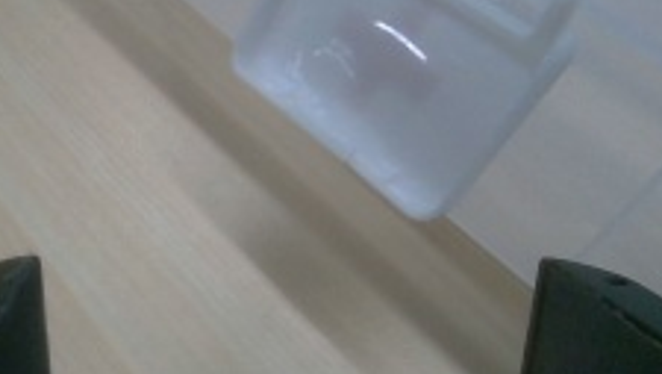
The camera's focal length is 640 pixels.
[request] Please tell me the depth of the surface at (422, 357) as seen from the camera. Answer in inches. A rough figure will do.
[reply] The camera is 7 in from the surface at (422, 357).
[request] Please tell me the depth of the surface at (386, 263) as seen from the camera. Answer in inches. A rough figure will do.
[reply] The camera is 8 in from the surface at (386, 263).
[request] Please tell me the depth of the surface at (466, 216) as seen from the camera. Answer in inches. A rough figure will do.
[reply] The camera is 8 in from the surface at (466, 216).
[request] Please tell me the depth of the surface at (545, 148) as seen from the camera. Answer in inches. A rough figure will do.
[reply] The camera is 7 in from the surface at (545, 148).
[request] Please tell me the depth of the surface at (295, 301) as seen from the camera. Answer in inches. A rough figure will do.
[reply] The camera is 7 in from the surface at (295, 301).
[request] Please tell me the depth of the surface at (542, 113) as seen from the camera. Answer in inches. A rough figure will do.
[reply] The camera is 6 in from the surface at (542, 113).
